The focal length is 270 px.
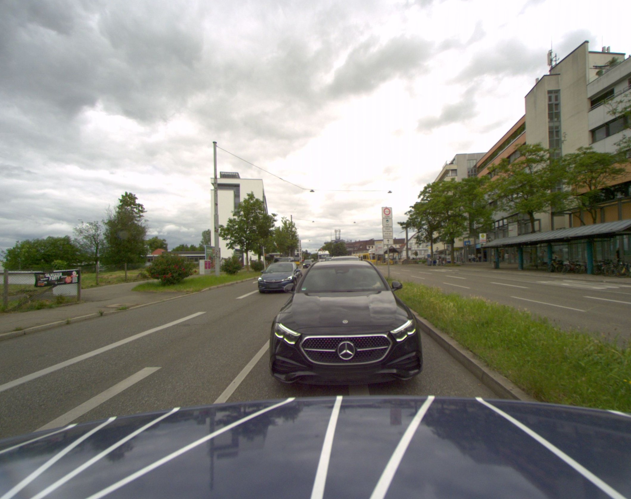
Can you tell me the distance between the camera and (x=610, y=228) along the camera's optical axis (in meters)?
16.0

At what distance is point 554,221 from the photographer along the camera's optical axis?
31844 millimetres

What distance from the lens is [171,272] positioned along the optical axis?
15990 millimetres

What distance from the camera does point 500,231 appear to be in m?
44.2

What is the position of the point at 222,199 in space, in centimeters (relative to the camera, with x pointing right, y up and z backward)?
(-2456, 1351, -7721)

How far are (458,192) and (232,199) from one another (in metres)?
59.9

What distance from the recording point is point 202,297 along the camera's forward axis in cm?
1324

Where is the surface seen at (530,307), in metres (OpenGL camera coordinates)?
(7.08, -1.89, -8.17)

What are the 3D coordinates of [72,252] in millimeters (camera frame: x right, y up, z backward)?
(-34999, -569, -43174)

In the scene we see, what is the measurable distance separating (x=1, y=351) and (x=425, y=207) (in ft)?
128

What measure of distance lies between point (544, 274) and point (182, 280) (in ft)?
86.6

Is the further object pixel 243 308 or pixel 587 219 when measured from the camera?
pixel 587 219

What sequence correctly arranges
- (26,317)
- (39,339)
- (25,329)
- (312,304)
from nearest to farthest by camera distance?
(312,304) → (39,339) → (25,329) → (26,317)

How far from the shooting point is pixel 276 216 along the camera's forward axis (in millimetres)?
30784

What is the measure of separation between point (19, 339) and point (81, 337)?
124 cm

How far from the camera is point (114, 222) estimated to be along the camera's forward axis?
162 ft

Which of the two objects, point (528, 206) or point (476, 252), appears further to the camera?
point (476, 252)

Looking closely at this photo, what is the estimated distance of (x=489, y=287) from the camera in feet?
45.5

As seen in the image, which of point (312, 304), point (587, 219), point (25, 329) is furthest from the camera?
point (587, 219)

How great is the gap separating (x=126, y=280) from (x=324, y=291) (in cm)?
1989

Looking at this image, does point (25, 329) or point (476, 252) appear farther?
point (476, 252)

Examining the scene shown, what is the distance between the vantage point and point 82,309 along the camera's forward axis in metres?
10.4

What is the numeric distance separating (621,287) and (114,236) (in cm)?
6153
